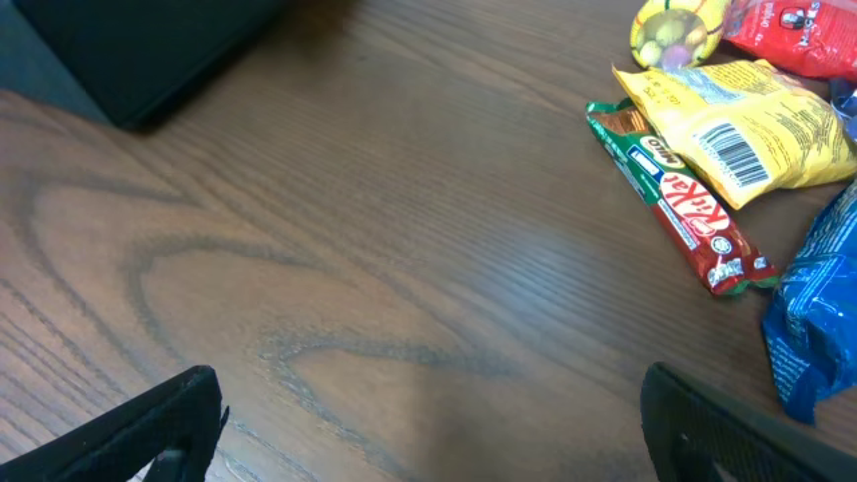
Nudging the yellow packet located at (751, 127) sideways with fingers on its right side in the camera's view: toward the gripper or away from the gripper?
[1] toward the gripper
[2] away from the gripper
1
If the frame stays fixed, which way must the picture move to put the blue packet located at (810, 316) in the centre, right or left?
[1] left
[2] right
1
